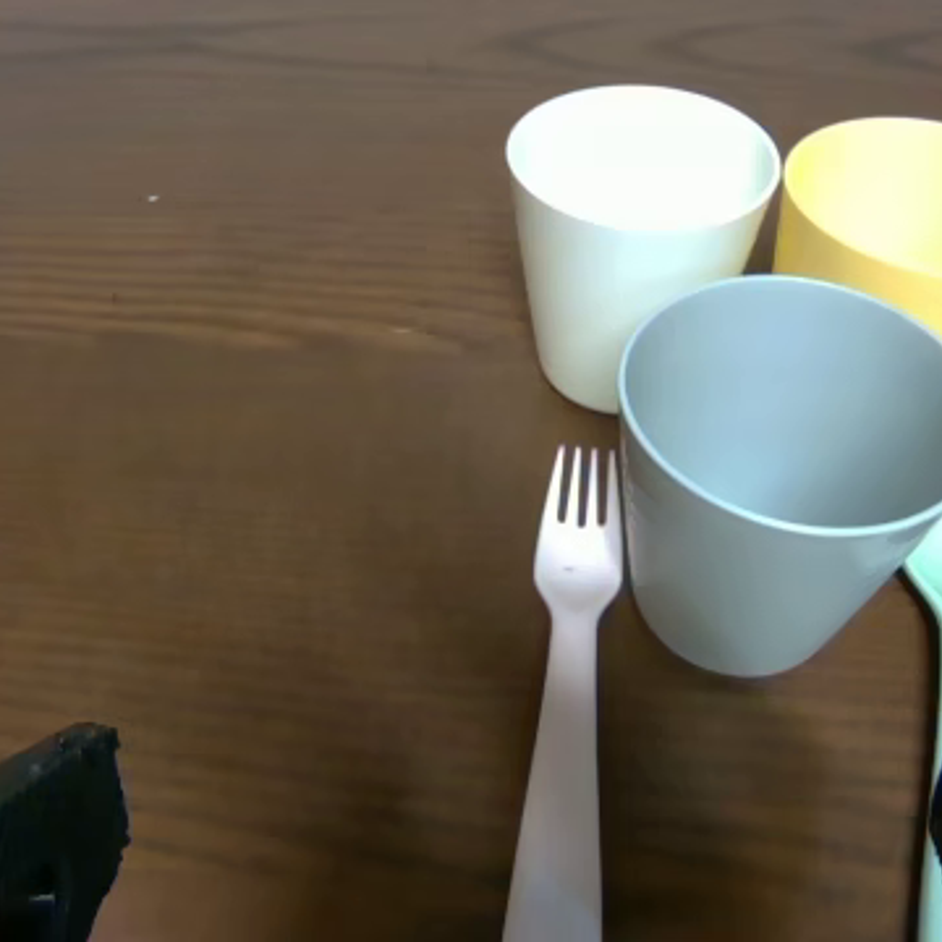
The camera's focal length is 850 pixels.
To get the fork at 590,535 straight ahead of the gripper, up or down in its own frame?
down

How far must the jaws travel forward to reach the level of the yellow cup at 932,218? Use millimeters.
195 millimeters

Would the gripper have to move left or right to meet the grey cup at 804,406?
right

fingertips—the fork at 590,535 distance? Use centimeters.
16.1 centimeters

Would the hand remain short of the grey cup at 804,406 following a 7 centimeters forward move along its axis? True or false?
true

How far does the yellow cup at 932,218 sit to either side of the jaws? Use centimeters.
12.7 centimeters to the right

